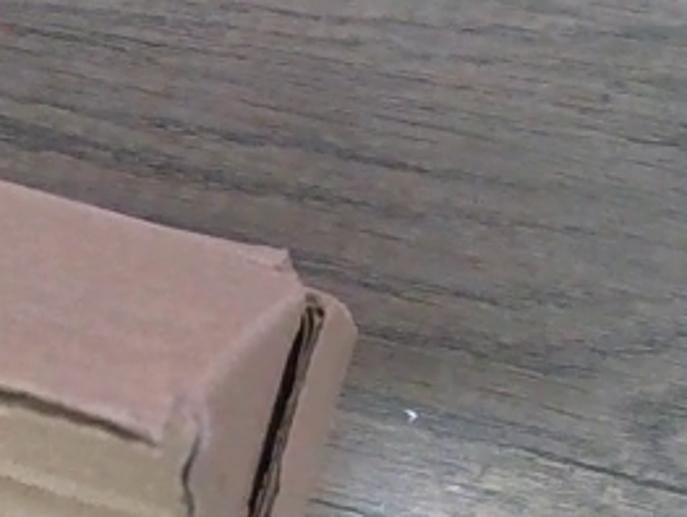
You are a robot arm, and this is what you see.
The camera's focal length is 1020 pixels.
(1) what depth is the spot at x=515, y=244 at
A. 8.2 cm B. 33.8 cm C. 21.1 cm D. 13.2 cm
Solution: C.
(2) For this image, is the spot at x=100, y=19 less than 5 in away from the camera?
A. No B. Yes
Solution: A.
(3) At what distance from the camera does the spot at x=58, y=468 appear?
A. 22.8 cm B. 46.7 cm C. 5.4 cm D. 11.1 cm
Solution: D.
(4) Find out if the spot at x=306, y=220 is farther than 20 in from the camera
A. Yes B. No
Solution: B.
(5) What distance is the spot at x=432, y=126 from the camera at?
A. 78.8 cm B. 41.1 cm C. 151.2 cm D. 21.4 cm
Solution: D.
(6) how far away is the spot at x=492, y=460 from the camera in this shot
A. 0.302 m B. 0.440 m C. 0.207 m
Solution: C.
